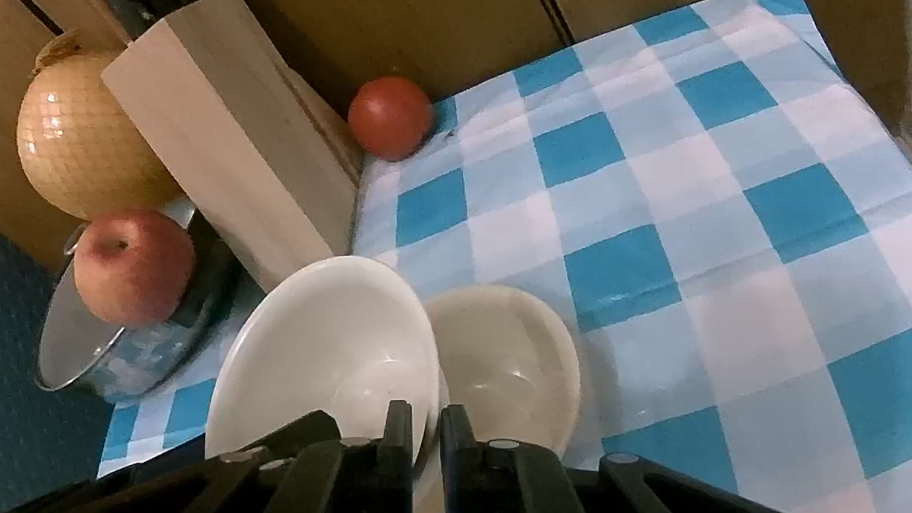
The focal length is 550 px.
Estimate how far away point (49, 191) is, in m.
0.356
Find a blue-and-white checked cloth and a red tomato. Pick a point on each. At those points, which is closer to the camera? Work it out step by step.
Blue-and-white checked cloth: at (784, 320), depth: about 21.7 cm
Red tomato: at (391, 117), depth: about 41.1 cm
Comparison: 21.7 < 41.1
Closer to the camera: blue-and-white checked cloth
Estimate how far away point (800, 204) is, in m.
0.241
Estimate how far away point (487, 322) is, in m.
0.250
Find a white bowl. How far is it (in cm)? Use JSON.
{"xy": [506, 350], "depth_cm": 25.0}
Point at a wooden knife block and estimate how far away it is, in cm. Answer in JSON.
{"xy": [264, 157], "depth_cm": 34.2}
